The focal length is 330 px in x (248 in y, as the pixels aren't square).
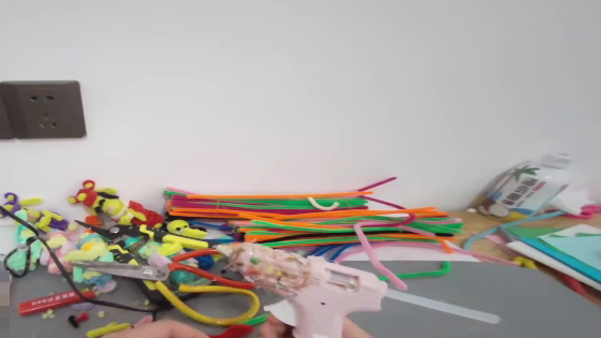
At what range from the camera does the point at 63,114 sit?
1.060 ft

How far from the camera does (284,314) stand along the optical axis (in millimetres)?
248

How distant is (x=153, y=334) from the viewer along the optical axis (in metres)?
0.200

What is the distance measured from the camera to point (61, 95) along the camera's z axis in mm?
311

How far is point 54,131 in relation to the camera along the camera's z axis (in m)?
0.325

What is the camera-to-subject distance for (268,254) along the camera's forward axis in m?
0.241

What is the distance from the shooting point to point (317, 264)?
245 millimetres
